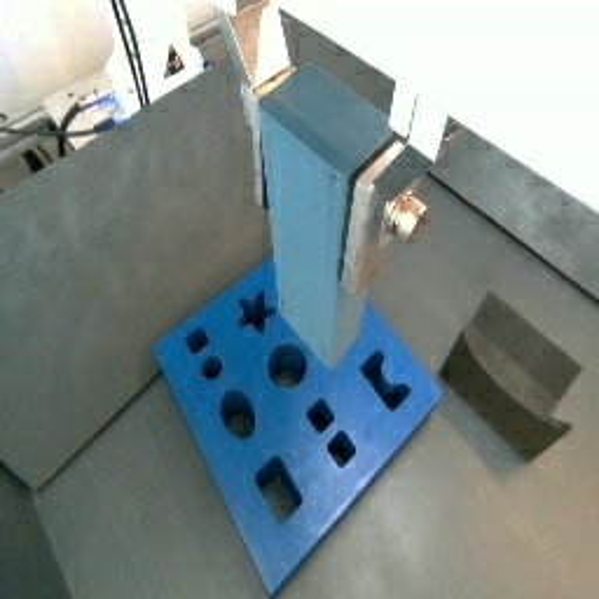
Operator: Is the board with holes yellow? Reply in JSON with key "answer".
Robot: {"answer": "no"}
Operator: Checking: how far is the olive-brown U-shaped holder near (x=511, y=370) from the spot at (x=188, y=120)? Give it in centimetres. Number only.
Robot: 46.7
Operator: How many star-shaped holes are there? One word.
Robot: One
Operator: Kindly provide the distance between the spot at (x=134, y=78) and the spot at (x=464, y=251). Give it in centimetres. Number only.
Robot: 51.3
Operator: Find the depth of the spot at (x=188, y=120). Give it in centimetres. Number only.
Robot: 44.9
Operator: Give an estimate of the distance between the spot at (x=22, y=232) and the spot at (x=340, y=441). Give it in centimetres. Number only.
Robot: 35.4
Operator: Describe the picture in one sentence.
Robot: A metal gripper holds a tall blue-grey block over a blue board with variously shaped holes, with a dark notched block lying nearby on a grey surface.
